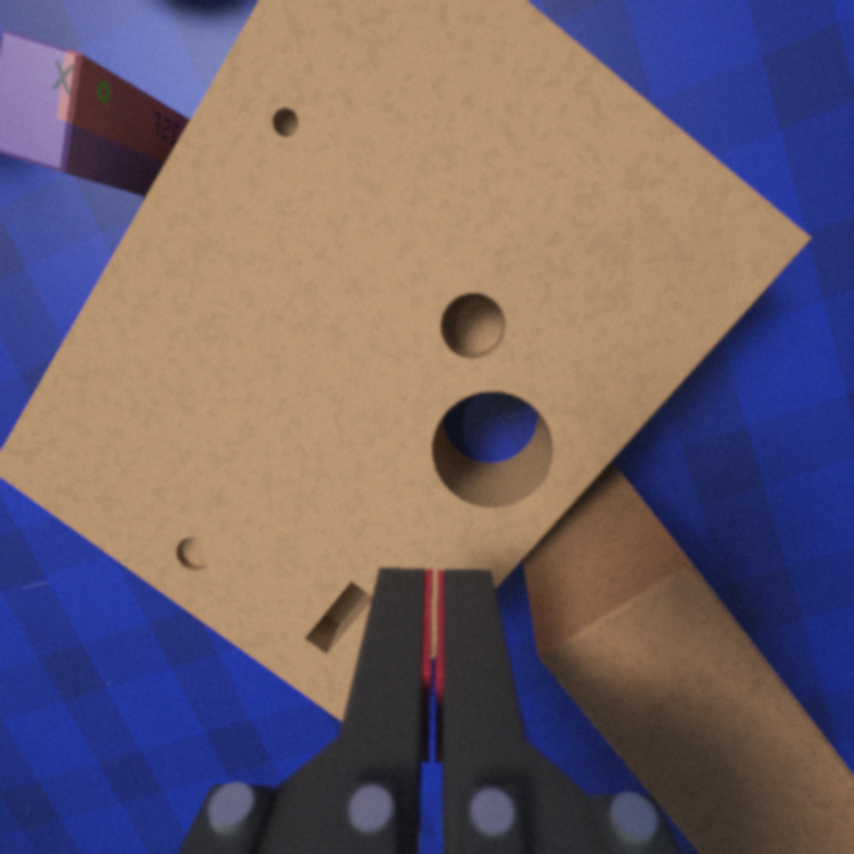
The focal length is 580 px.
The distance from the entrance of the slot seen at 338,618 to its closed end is 0.015 m.
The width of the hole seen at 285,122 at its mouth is 0.006 m.
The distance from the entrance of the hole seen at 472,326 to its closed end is 0.017 m.
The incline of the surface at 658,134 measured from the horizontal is 0 degrees.
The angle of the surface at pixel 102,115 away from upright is 0 degrees.
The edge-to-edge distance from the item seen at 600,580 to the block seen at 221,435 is 0.004 m.
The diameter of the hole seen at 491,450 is 0.030 m.
